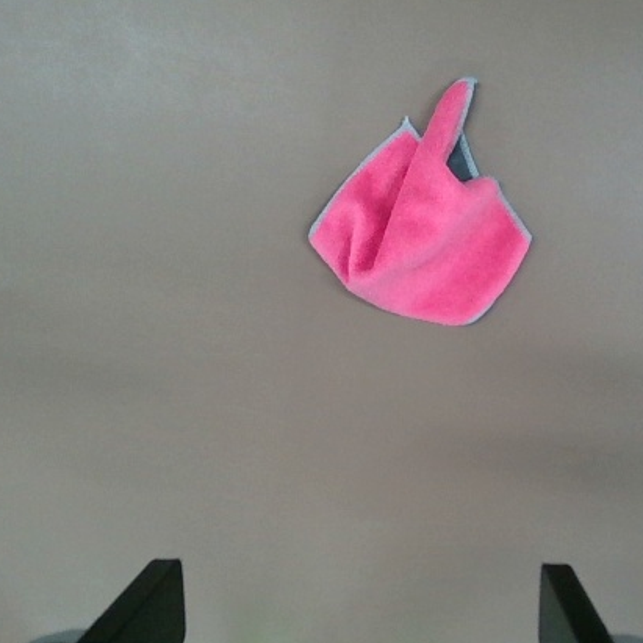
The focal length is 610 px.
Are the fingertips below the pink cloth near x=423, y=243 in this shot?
Yes.

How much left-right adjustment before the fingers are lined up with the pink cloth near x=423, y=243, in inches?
Laterally, the pink cloth near x=423, y=243 lies away from the gripper tips by 1.1 inches to the right.

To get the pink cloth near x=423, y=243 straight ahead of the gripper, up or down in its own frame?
In the gripper's own frame, the vertical direction toward the pink cloth near x=423, y=243 is up.

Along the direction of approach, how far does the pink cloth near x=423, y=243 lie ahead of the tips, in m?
The along-axis distance from the fingertips to the pink cloth near x=423, y=243 works out to 0.378 meters.

